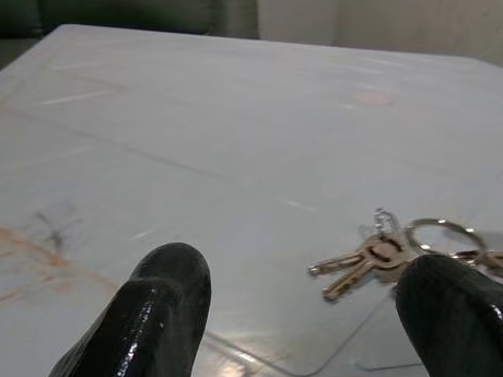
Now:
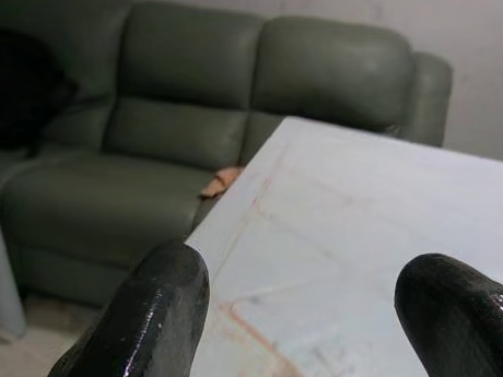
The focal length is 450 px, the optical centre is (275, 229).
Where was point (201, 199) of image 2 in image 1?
hidden
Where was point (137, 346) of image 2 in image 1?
on the gripper
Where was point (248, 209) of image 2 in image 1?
out of view
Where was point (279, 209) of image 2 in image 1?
[32, 105]
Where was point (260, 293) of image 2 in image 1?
out of view
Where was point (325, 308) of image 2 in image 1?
[62, 178]
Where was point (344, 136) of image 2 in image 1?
[132, 36]
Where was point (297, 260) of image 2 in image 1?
[41, 144]
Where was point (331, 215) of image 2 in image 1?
[95, 103]
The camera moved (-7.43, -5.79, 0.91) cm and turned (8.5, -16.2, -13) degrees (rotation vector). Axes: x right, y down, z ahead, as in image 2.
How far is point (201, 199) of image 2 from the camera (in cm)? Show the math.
Same point in image 1: hidden, so can't triangulate
Depth ≈ 117.5 cm
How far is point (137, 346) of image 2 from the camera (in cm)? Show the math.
Same point in image 1: it moves with the camera, so can't triangulate
Depth ≈ 6.3 cm
